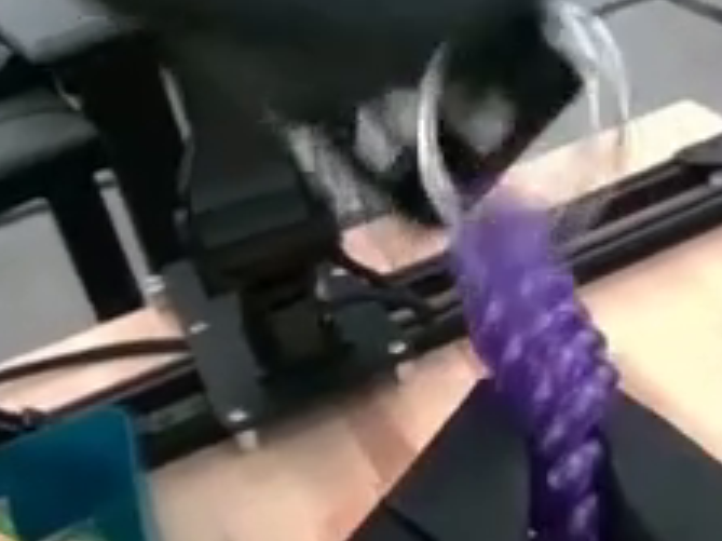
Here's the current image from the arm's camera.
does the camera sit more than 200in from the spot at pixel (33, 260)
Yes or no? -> No.
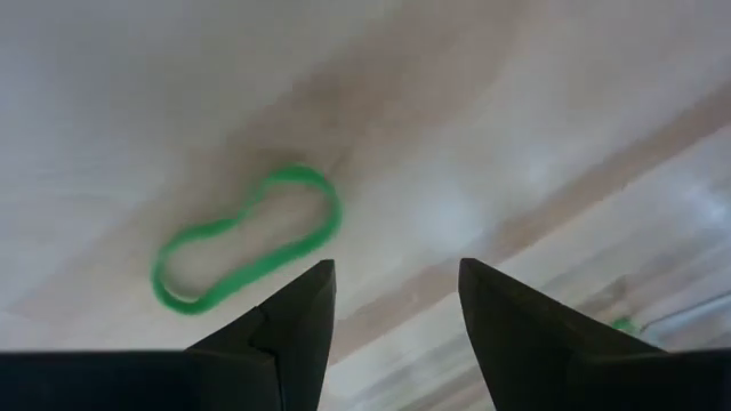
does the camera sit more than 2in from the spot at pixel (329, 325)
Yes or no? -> Yes.
